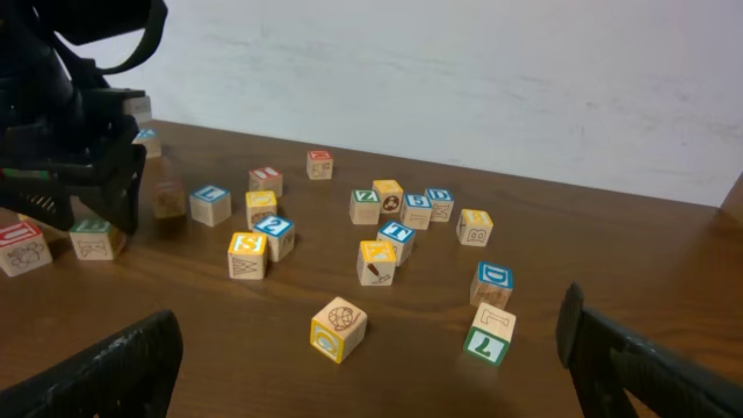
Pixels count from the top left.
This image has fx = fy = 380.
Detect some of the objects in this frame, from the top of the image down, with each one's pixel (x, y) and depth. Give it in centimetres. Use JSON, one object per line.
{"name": "yellow wooden alphabet block", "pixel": [319, 164], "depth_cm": 50.6}
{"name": "yellow wooden alphabet block", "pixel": [267, 178], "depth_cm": 43.9}
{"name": "yellow wooden alphabet block", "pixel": [390, 193], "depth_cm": 45.2}
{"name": "yellow wooden alphabet block", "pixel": [261, 204], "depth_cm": 38.9}
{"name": "yellow wooden alphabet block", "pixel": [210, 206], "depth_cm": 38.2}
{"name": "yellow wooden alphabet block", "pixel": [365, 207], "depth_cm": 42.8}
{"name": "yellow wooden alphabet block", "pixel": [416, 211], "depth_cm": 43.2}
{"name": "yellow wooden alphabet block", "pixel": [474, 228], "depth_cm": 41.9}
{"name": "yellow wooden alphabet block", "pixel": [280, 231], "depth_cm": 35.2}
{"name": "yellow wooden alphabet block", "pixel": [246, 253], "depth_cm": 32.2}
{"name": "yellow wooden alphabet block", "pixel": [376, 259], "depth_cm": 33.8}
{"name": "yellow wooden alphabet block", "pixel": [339, 328], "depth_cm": 26.6}
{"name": "yellow wooden alphabet block", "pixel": [489, 338], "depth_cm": 28.6}

